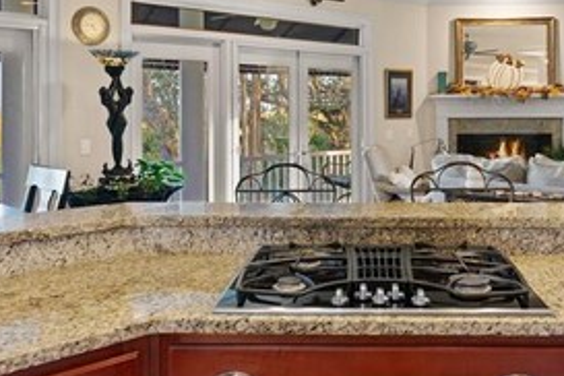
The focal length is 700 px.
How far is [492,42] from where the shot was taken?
783cm

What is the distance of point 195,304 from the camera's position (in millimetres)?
1753

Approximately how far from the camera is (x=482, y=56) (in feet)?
25.8

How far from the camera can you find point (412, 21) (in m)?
7.72

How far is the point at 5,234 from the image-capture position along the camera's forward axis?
2105 mm

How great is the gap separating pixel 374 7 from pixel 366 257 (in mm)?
5745

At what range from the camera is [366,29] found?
7.23 metres

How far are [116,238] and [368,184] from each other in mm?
5205

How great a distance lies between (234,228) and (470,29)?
20.5ft

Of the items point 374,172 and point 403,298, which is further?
point 374,172

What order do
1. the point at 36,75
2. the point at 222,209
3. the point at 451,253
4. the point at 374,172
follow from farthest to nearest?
1. the point at 374,172
2. the point at 36,75
3. the point at 222,209
4. the point at 451,253

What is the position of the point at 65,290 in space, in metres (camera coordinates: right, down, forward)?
(-0.57, 0.26, 1.94)

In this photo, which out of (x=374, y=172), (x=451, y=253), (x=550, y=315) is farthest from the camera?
(x=374, y=172)

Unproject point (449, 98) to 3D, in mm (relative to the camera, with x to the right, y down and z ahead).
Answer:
(1934, -1038, 7807)

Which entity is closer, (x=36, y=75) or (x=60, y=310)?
(x=60, y=310)

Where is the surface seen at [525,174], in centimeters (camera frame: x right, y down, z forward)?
(204, -12, 566)

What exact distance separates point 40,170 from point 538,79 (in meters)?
5.67

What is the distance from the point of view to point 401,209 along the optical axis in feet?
7.87

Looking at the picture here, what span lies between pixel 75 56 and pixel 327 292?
3.94m

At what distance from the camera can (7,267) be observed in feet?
6.97

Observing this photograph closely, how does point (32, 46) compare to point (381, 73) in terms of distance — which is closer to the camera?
point (32, 46)

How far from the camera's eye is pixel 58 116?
510 centimetres

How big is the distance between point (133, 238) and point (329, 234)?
25.6 inches
